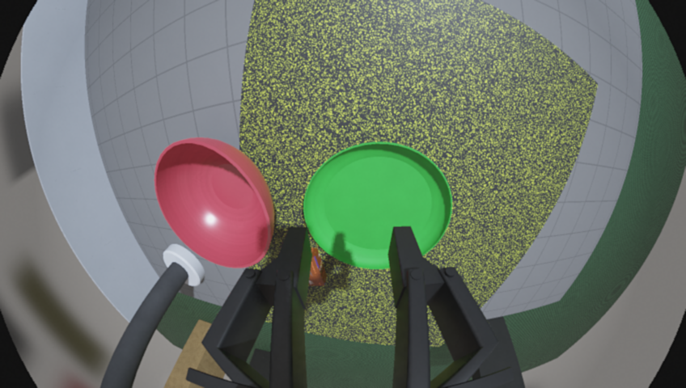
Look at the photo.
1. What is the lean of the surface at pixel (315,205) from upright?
around 62°
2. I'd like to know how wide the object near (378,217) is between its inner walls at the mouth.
around 14.7 centimeters
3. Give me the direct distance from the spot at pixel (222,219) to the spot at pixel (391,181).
around 20.8 centimeters
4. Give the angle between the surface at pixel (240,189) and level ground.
around 0°
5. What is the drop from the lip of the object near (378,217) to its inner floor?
around 1.5 centimeters
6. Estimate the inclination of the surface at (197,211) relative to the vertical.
around 38°
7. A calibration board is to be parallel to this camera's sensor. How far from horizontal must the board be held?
around 29°
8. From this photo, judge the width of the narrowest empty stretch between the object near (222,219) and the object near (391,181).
around 3.0 centimeters
